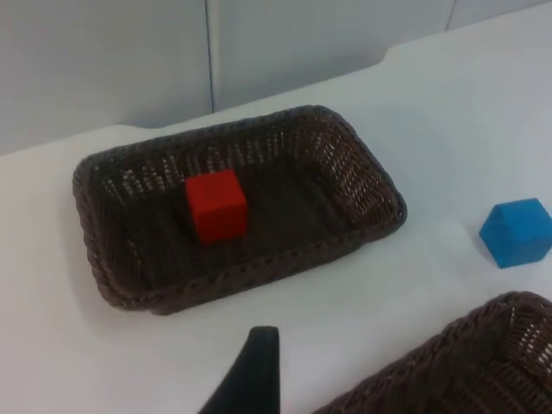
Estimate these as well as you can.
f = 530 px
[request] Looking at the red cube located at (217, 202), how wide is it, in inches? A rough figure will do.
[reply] 2 inches.
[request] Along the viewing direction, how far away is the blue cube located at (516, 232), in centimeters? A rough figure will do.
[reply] 52 centimeters.
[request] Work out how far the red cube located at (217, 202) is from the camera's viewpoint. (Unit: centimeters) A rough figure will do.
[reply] 50 centimeters.
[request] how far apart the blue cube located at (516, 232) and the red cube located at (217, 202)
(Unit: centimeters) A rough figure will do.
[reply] 29 centimeters.
